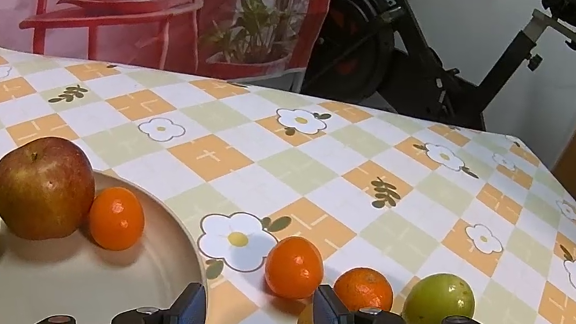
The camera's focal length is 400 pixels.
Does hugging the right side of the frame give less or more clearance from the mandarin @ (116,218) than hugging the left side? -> More.
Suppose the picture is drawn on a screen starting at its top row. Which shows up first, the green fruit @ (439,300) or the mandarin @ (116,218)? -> The mandarin.
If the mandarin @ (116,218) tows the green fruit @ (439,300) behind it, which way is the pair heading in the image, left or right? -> Left.
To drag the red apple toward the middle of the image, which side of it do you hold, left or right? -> Right.
